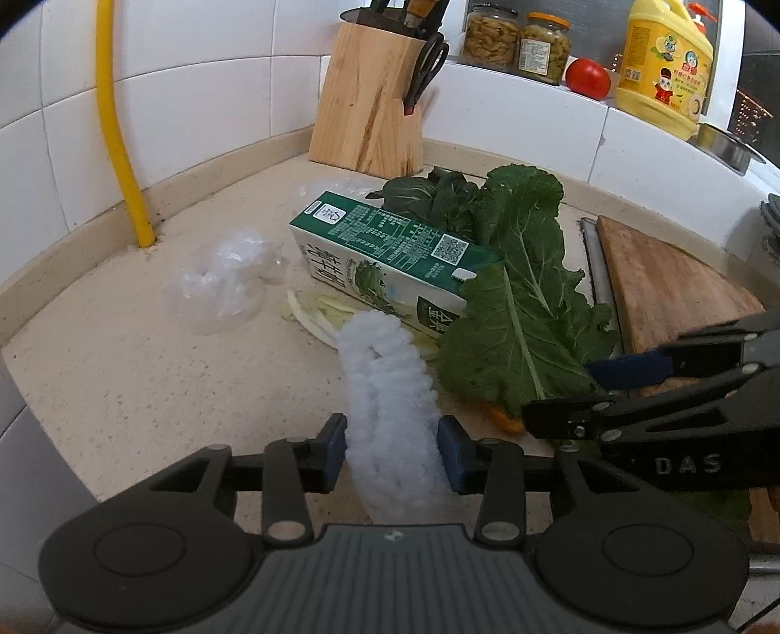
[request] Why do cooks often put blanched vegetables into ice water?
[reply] The ice water stops the cooking and helps keep the vegetables bright and crisp.
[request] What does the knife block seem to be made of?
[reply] It seems to be made of light-coloured wood.
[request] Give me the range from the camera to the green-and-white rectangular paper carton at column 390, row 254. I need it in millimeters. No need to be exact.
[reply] 203
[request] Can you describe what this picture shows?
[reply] A black gripper is holding a bumpy white item over a kitchen counter with leafy greens, a green-and-white carton, a knife block and a cutting board around it.
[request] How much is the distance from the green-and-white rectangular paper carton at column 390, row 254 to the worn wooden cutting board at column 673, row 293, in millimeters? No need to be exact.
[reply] 286
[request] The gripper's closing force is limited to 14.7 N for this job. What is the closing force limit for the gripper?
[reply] 14.7 N
